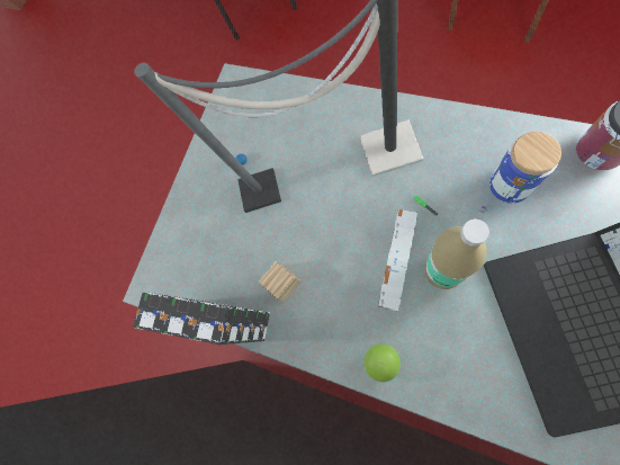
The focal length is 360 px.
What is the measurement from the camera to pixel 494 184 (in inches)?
27.51

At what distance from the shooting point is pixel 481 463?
48.97 inches

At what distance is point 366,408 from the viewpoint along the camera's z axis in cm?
150.5

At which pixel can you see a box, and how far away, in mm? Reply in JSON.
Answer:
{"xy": [397, 260], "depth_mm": 698}

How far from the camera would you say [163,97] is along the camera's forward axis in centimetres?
49.8

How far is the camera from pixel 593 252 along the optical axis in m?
0.649

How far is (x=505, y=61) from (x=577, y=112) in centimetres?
41.8

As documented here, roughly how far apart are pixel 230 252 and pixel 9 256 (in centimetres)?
199.5

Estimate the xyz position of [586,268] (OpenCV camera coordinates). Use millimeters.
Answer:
(509, 67, 645)

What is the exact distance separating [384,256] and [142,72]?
0.524m

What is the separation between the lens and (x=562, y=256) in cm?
65.9

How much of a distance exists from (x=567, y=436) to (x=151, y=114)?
7.622 ft

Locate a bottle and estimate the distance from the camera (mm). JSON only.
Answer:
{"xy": [457, 255], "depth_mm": 496}

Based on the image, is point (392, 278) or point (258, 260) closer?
point (392, 278)

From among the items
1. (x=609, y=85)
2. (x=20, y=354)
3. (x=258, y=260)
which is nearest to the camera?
(x=258, y=260)

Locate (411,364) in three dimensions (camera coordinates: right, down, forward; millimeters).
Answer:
(194, 251, 684)

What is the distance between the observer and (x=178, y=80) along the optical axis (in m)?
0.488

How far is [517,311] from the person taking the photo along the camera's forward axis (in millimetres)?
654

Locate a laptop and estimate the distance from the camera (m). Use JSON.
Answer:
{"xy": [601, 321], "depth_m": 0.618}

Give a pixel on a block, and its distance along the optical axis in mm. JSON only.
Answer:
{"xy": [279, 282], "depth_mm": 728}
